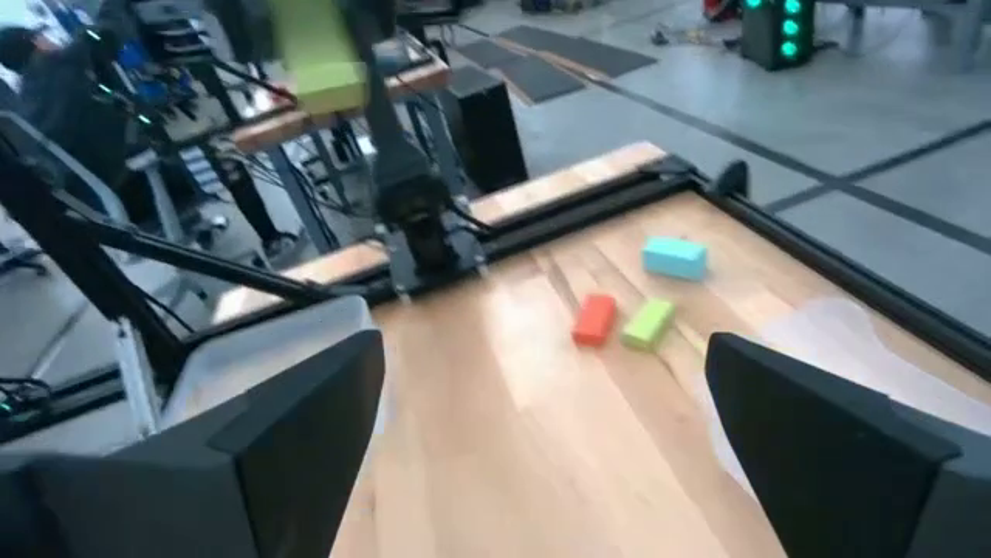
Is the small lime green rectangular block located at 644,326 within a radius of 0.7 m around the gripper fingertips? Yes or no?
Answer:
yes
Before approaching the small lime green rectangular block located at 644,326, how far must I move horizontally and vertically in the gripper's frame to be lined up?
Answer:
0.136 m to the right, then 0.162 m down
